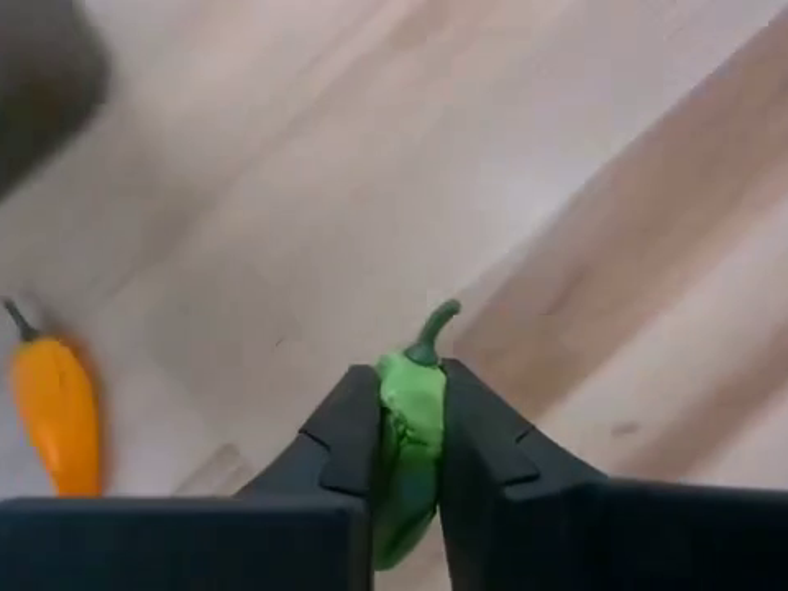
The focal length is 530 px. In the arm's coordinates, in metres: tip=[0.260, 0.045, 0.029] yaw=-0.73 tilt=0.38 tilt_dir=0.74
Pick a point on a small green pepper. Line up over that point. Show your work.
Small green pepper: pixel (409, 416)
Spot straight below the gripper: (379, 369)
Error right in the image ≈ -0.002 m
Error up in the image ≈ -0.001 m
Image right, in the arm's axes = (cos(yaw), sin(yaw)) = (cos(-0.73), sin(-0.73)) = (0.745, -0.667)
Image up, in the arm's axes = (-sin(yaw), cos(yaw)) = (0.667, 0.745)
Move = error right × image right + error up × image up = -0.002 × (0.745, -0.667) + (-0.001) × (0.667, 0.745) = (-0.002, 0.001) m
Target = tip + move = (0.260, 0.045) + (-0.002, 0.001) = (0.258, 0.046) m
Distance to move = √((-0.002)² + 0.001²) = 0.002 m
Lined up before moving (within 0.02 m)? 0.002 < 0.02, so yes
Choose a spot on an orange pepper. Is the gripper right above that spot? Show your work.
Orange pepper: pixel (56, 409)
Spot straight below the gripper: (379, 369)
Error right in the image ≈ -0.088 m
Error up in the image ≈ -0.009 m
Image right, in the arm's axes = (cos(yaw), sin(yaw)) = (cos(-0.73), sin(-0.73)) = (0.745, -0.667)
Image up, in the arm's axes = (-sin(yaw), cos(yaw)) = (0.667, 0.745)
Move = error right × image right + error up × image up = -0.088 × (0.745, -0.667) + (-0.009) × (0.667, 0.745) = (-0.072, 0.052) m
Target = tip + move = (0.260, 0.045) + (-0.072, 0.052) = (0.188, 0.097) m
Distance to move = √((-0.072)² + 0.052²) = 0.089 m
Lined up (within 0.02 m)? 0.089 ≥ 0.02, so no
